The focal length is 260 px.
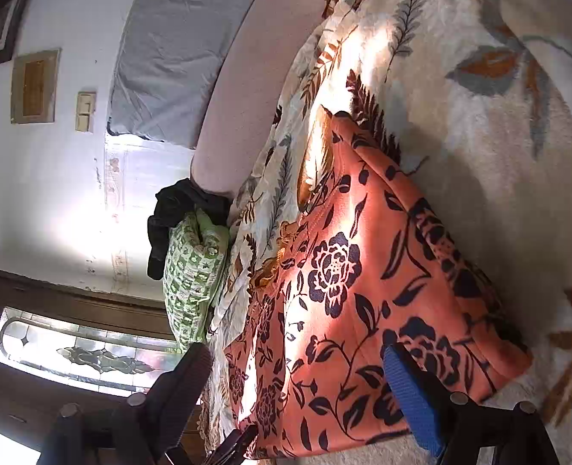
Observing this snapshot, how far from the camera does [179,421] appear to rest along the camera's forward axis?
0.216 ft

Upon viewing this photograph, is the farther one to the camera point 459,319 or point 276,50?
point 276,50

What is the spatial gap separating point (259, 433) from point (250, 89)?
688mm

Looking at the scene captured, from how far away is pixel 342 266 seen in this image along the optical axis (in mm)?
225

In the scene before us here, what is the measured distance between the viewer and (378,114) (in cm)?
25.2

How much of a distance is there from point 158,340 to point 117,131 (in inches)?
42.99

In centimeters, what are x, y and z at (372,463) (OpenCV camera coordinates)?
(6.7, 17.6, 13.7)

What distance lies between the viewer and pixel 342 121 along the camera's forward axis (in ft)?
0.729

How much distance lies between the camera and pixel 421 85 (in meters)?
0.191

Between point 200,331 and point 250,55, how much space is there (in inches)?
33.60

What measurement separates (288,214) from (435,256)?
328 millimetres

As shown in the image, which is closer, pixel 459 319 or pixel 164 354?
pixel 459 319

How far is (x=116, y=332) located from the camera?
3.819 feet

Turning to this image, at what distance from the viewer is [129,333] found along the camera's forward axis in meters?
1.200

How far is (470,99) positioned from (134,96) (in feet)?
2.862

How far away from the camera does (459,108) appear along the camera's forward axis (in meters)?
0.148

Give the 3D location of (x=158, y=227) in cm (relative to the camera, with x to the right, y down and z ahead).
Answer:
(-45.5, -2.9, 87.1)

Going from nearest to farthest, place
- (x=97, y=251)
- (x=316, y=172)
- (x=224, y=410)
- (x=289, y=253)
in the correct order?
(x=289, y=253) → (x=316, y=172) → (x=224, y=410) → (x=97, y=251)

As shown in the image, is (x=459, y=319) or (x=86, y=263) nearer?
(x=459, y=319)

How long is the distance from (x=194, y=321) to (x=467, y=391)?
852 mm

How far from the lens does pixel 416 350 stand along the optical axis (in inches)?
4.93

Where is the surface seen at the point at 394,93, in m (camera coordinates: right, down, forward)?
(0.107, -0.147, 0.229)

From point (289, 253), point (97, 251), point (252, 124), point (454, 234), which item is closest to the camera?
point (454, 234)
